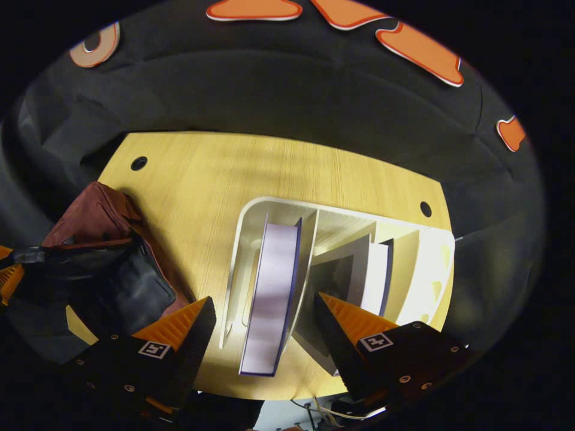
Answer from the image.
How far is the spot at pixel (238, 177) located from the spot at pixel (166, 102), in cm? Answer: ~27.8 centimetres.
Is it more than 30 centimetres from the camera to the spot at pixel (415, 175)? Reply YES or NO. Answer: YES.
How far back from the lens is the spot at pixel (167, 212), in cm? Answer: ~37.7 centimetres.
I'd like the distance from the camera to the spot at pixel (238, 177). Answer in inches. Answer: ~16.9 inches.
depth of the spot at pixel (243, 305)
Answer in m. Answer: ~0.320 metres.
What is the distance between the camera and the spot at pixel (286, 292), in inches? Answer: ~5.7 inches.
